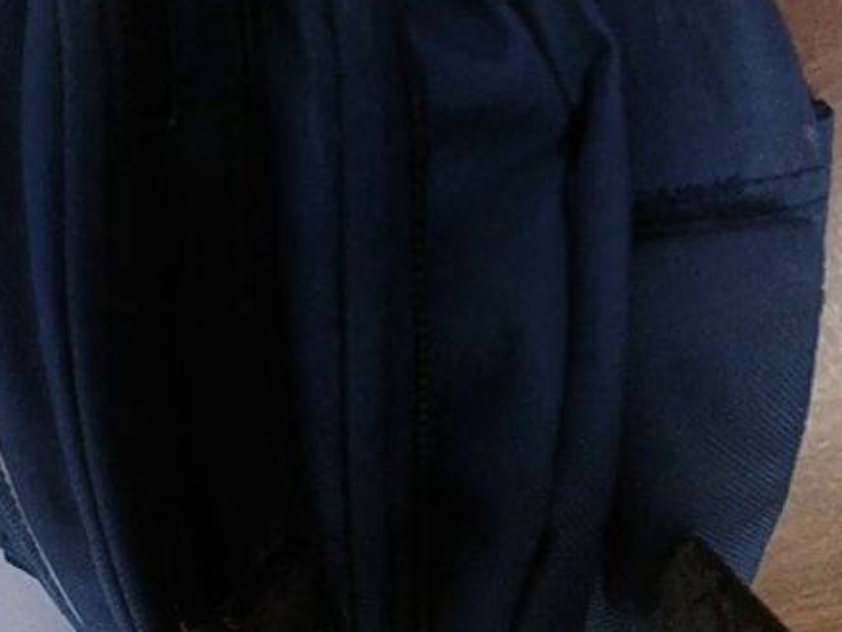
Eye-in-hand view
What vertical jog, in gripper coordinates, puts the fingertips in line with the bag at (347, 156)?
6.5 cm up
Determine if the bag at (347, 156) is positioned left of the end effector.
yes
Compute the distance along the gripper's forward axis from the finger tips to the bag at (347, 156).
1.0 cm
